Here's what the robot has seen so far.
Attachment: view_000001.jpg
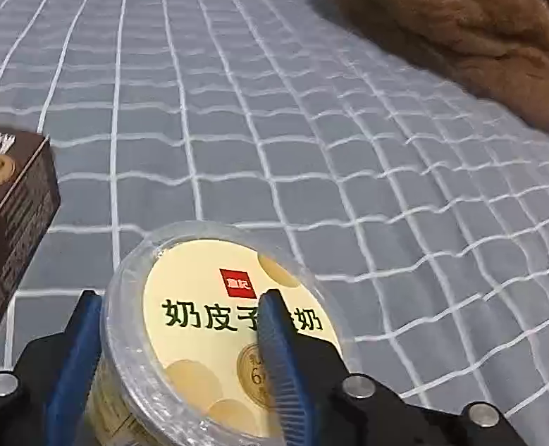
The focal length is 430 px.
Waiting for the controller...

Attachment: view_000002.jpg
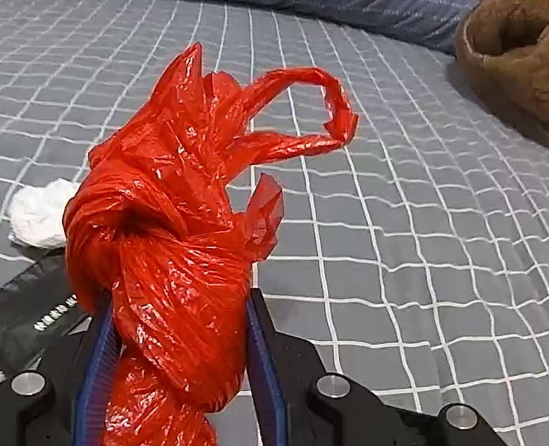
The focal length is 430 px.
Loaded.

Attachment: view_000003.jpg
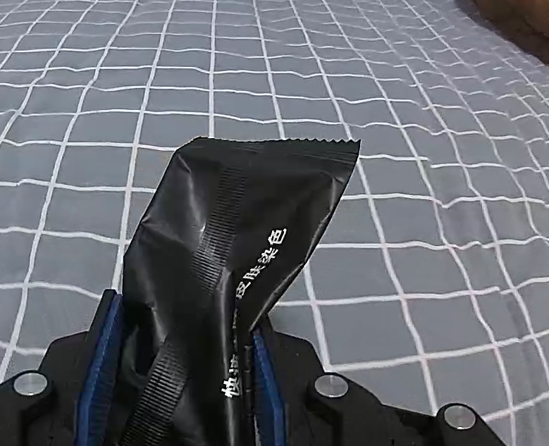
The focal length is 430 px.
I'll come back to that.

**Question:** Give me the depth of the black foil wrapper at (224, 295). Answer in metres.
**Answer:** 0.110m

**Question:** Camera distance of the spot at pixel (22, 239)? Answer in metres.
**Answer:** 0.209m

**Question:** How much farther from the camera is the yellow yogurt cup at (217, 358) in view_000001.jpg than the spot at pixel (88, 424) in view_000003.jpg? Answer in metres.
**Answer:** 0.043m

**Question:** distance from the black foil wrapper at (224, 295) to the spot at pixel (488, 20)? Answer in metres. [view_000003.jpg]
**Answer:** 0.726m

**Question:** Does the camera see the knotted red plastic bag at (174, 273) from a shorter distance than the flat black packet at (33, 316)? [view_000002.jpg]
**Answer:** Yes

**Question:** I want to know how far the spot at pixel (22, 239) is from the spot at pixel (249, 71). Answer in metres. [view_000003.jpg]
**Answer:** 0.237m

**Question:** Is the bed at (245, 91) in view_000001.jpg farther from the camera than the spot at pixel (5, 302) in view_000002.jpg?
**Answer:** Yes

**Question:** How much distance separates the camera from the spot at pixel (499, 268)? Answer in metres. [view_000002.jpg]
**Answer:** 0.362m

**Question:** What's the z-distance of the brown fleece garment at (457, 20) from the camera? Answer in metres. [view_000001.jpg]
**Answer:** 0.444m

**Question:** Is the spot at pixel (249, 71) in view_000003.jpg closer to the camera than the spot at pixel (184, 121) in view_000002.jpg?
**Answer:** No

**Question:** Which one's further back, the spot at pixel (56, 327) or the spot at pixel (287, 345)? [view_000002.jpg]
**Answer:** The spot at pixel (56, 327)

